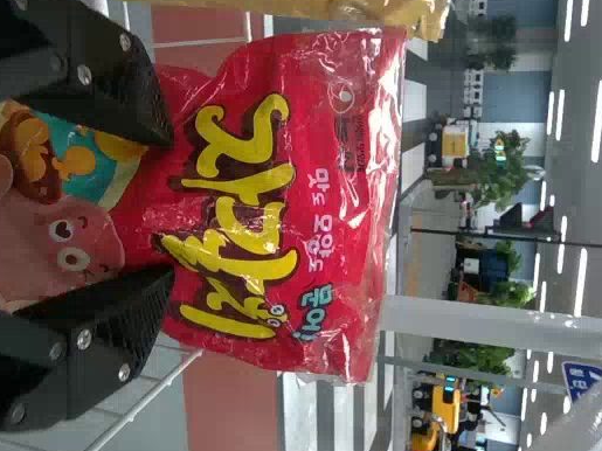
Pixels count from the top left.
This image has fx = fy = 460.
At what distance from the camera does the spot at (89, 167) appear? A rough figure will do. -> 17 cm
If you stretched a string from the spot at (309, 150) straight to the spot at (210, 333), how long would it be? A rough figure will do. -> 8 cm
I want to know how far the spot at (253, 275) is from the camera. A rough figure will do. -> 17 cm
Work out how far the spot at (216, 115) is from the camera's viewpoint. A rough figure will do. -> 16 cm
Check if the spot at (45, 21) is closer to camera than the spot at (309, 150). Reply YES or NO. -> YES
Can you estimate how far the spot at (45, 21) is from the spot at (89, 167)? A rough figure will do. -> 7 cm
i need the depth for the spot at (302, 88)
A rough figure will do. -> 16 cm
